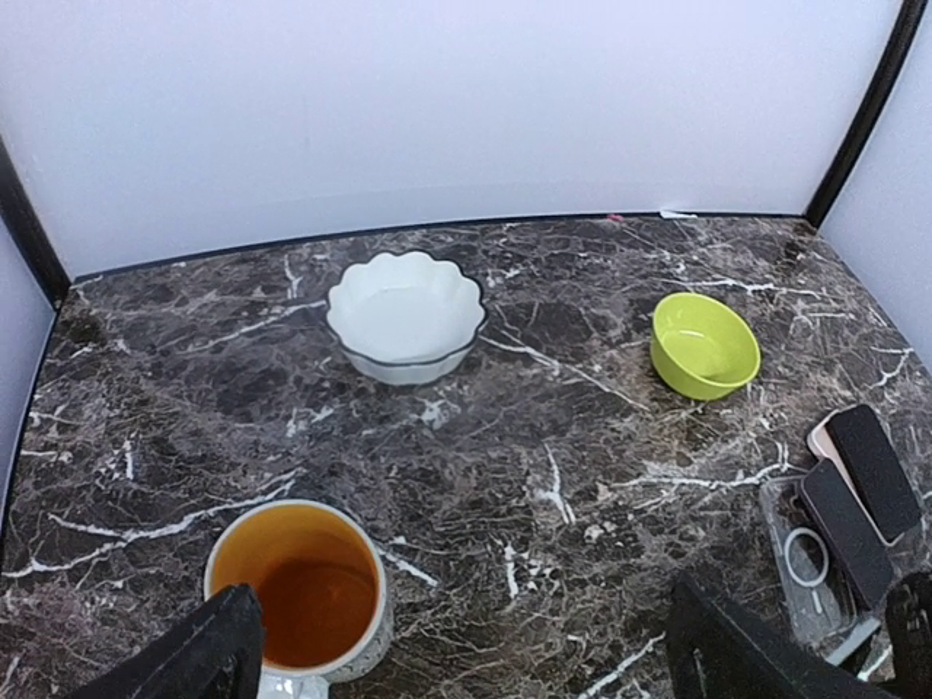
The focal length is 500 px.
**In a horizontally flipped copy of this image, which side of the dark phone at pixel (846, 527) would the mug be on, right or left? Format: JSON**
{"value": "right"}

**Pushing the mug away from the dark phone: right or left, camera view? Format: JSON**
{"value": "left"}

